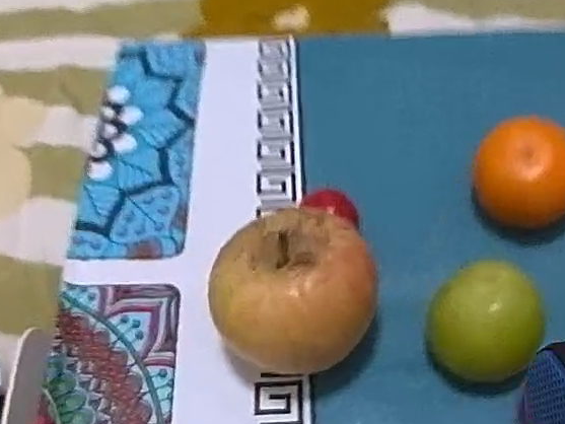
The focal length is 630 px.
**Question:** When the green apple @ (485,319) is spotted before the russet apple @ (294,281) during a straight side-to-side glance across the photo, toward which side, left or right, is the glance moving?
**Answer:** left

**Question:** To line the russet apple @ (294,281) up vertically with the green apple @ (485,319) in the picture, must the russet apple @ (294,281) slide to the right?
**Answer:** yes

